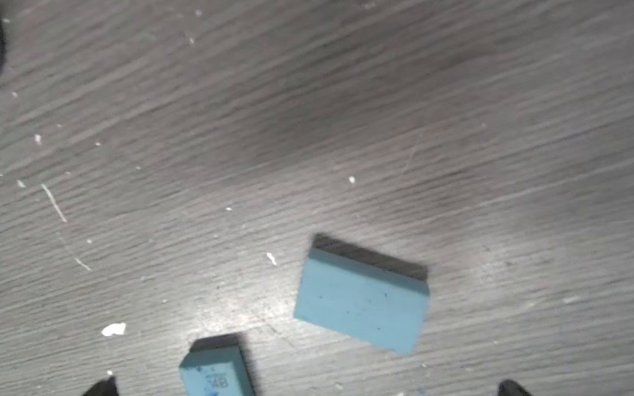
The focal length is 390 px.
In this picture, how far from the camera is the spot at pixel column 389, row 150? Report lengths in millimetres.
about 131 millimetres
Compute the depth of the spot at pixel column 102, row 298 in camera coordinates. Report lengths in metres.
about 0.170 metres
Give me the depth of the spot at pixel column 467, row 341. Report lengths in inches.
about 5.7 inches
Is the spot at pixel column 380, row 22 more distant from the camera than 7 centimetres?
yes
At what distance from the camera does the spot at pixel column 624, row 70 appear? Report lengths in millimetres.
about 112 millimetres
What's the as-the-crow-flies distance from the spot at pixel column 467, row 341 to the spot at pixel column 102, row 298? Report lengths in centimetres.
about 15.1 centimetres
